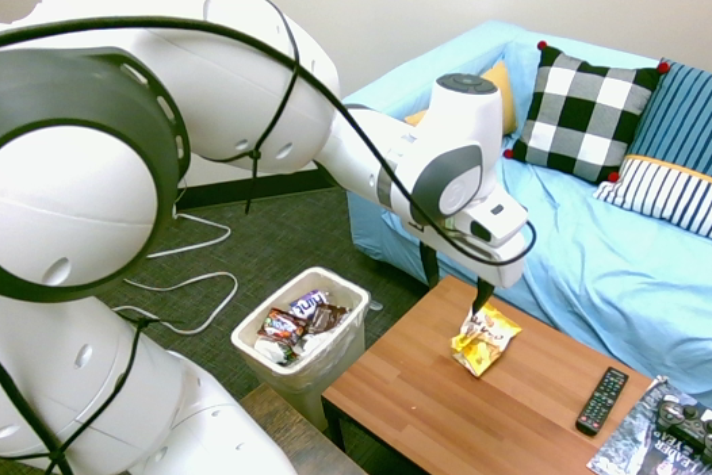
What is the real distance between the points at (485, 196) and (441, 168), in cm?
12.7
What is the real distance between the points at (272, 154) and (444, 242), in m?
0.407
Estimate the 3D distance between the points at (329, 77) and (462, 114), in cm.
22.7
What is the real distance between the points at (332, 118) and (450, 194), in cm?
20.9
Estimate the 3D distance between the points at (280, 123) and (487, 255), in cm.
39.8
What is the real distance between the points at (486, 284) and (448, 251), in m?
0.071
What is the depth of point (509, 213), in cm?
65.6
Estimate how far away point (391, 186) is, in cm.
55.5
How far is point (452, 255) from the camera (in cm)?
74.3
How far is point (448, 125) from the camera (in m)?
0.551
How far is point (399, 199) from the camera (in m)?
0.557
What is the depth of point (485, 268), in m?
0.707
